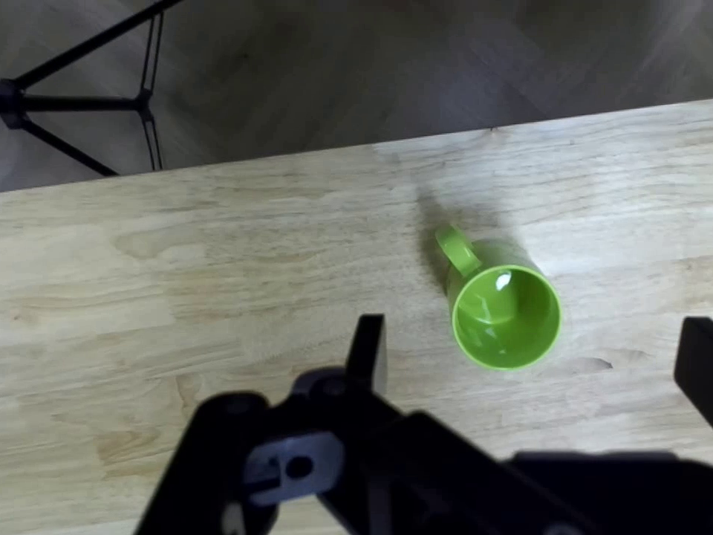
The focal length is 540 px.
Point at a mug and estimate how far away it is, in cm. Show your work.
Position in the image: (500, 292)
Endpoints: (492, 239), (515, 368)
Apparent span = √((515 - 492)² + (368 - 239)²) = 131 px
True span ≈ 11.4 cm
Depth = focal length · true span / apparent span = 540 · 11.4 / 131 = 47.0 cm
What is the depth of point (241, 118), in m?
1.12
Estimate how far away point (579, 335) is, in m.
0.53
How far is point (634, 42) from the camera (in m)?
1.10
